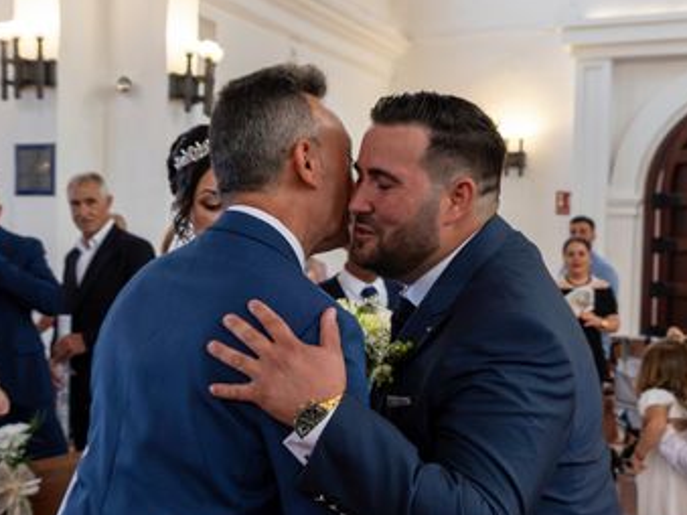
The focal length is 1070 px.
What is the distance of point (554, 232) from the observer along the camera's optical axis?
1220 cm

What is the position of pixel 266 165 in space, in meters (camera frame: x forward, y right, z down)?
(1.56, -0.11, -0.13)

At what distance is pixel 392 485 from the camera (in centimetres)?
133

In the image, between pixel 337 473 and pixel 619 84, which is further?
pixel 619 84

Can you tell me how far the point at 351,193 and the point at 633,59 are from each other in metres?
11.1

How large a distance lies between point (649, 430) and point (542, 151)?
845cm

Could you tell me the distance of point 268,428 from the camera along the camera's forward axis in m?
1.39

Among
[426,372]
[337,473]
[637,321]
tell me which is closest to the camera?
[337,473]

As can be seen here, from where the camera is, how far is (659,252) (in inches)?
475

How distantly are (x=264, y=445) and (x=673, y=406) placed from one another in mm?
3310

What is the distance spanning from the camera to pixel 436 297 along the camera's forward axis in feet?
5.41

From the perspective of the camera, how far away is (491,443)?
1422 mm

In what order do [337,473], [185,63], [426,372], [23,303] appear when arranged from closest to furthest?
[337,473] < [426,372] < [23,303] < [185,63]

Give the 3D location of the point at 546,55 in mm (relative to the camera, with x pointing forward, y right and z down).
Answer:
(12387, 2310, -2285)

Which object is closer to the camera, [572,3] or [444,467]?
[444,467]

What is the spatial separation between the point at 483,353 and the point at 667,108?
1107 centimetres

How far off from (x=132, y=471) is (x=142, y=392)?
0.11 meters

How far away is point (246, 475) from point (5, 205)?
697cm

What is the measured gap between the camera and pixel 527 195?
12.4 m

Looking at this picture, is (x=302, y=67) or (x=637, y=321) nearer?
(x=302, y=67)

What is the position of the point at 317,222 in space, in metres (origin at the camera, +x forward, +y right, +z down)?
(1.62, -0.04, -0.05)

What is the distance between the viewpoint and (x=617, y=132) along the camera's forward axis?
12.1 meters

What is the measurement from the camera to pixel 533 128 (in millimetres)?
12398
